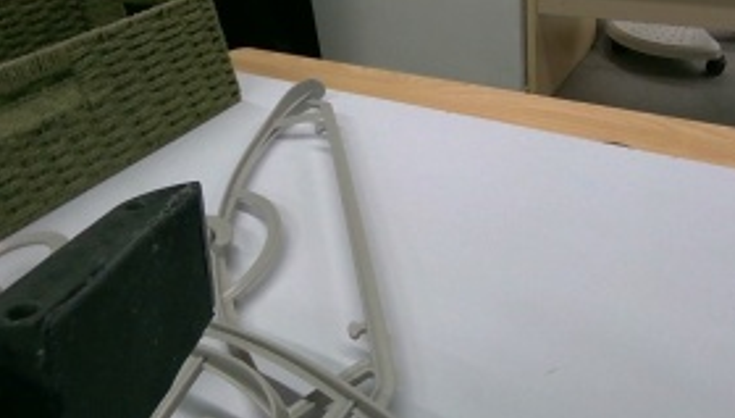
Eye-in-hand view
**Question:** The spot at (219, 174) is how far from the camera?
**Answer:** About 491mm

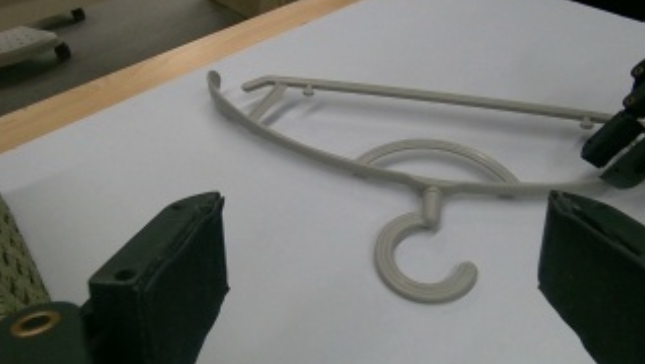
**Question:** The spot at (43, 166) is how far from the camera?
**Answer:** About 346mm

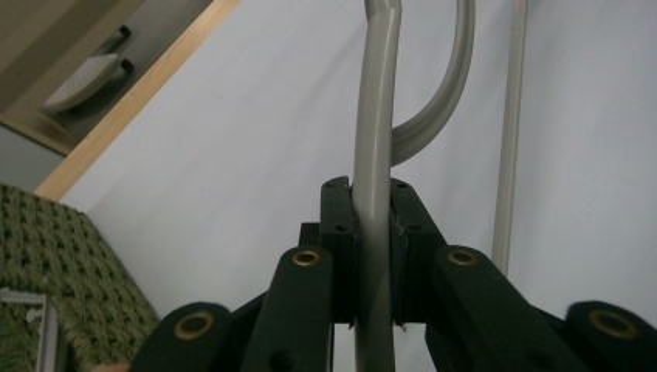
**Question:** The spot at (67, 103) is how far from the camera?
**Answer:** About 1530mm

